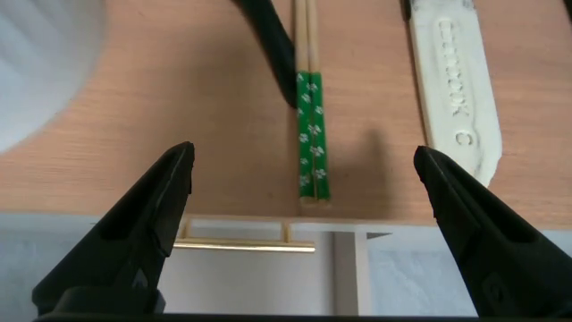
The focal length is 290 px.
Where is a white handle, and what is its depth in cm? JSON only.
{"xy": [456, 80], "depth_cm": 18.4}
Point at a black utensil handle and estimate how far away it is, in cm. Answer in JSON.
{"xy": [267, 40], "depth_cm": 18.9}
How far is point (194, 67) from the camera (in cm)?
19.0
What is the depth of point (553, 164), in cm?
18.5
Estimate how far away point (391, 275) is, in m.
0.897
